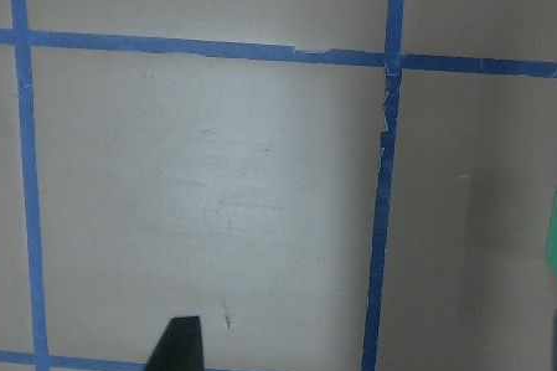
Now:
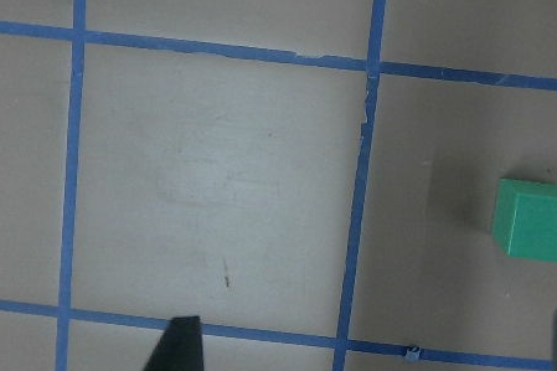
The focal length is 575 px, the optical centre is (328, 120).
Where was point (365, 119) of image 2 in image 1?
[385, 127]
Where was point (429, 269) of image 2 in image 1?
[469, 301]
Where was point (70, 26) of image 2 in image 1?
[9, 27]
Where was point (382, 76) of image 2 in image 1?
[405, 72]
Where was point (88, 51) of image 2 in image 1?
[36, 56]
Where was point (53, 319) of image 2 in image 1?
[31, 367]
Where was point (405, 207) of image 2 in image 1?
[437, 230]
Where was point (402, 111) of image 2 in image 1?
[431, 114]
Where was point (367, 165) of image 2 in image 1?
[390, 182]
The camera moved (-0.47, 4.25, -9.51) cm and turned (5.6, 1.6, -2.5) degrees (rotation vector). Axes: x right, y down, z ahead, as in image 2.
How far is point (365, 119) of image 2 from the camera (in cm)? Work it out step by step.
Same point in image 1: (385, 127)
Lens distortion: small
Corrected for the turn = (385, 127) rotated by (-5.6, -1.6, 2.5) degrees = (368, 186)
Disparity in y = 186 - 119 = 67 px
Pixels from centre = 186 - 120 = 66 px
Depth = (focal length * move down - pixels from centre * move ahead) / disparity = (575 * 4.25 - 66 * (-9.51)) / 67 = (2443.75 - (-627.66)) / 67 = 3071.41 / 67 = 45.8 cm
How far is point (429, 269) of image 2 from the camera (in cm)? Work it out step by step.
Same point in image 1: (469, 301)
Lens distortion: small
Corrected for the turn = (469, 301) rotated by (-5.6, -1.6, 2.5) degrees = (447, 369)
Disparity in y = 369 - 269 = 100 px
Pixels from centre = 369 - 120 = 249 px
Depth = (focal length * move down - pixels from centre * move ahead) / disparity = (575 * 4.25 - 249 * (-9.51)) / 100 = (2443.75 - (-2367.99)) / 100 = 4811.74 / 100 = 48.1 cm
